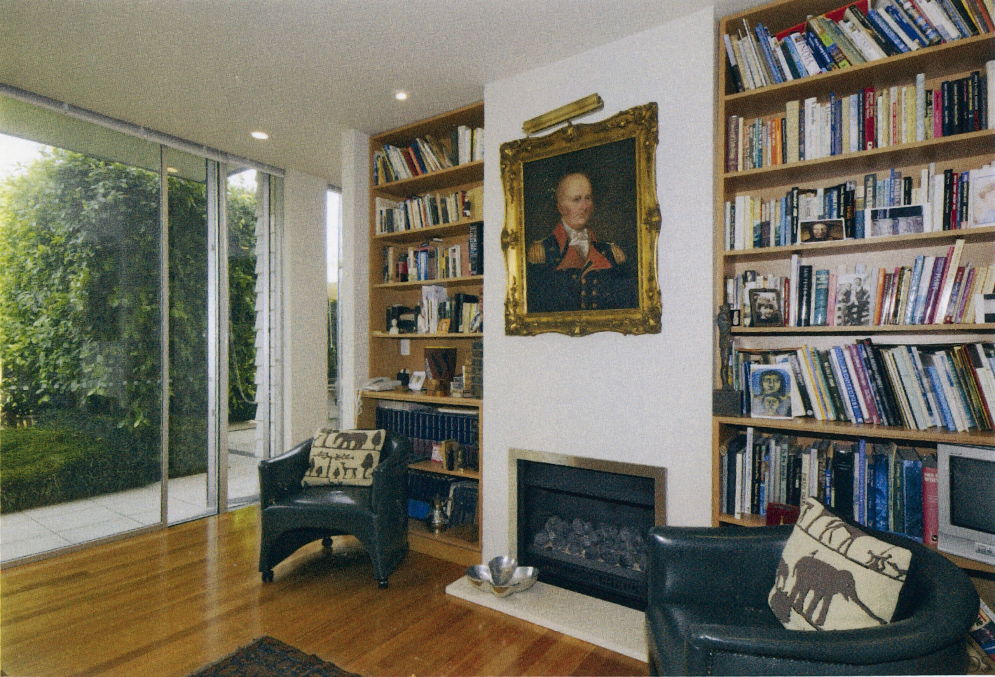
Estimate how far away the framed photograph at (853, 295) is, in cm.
213.9
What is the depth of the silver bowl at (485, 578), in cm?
273.8
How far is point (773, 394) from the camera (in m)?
2.248
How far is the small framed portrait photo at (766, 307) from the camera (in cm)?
229.7
